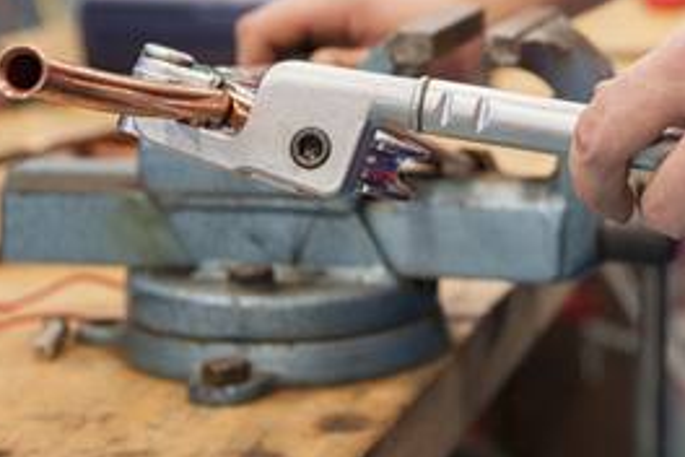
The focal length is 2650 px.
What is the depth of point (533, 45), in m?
0.931
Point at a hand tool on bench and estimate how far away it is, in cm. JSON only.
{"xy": [411, 110], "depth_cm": 81.0}
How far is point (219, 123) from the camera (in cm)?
81.9
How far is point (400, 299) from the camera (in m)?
0.926
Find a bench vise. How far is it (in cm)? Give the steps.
Position in the image: (312, 240)
Endpoints: (6, 255), (665, 240)
Size in the image = sqrt((665 - 6)^2 + (255 - 240)^2) = 659 px
True size ≈ 23.0 cm
Distance = focal length * true size / size in the image = 2650 * 23.0 / 659 = 92.5 cm
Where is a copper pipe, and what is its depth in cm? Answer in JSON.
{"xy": [112, 92], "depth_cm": 78.9}
